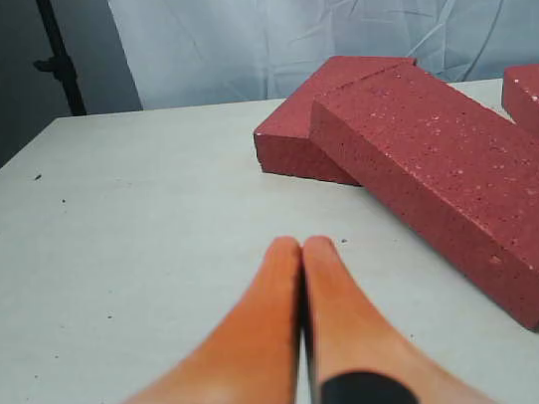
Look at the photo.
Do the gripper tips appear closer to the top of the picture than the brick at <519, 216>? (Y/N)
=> N
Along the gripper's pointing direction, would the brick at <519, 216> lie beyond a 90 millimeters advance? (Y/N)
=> Y
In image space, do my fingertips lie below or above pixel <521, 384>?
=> above
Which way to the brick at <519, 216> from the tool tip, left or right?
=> right
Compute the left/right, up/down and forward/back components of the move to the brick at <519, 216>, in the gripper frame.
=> 150 millimeters to the right / 91 millimeters down / 196 millimeters forward
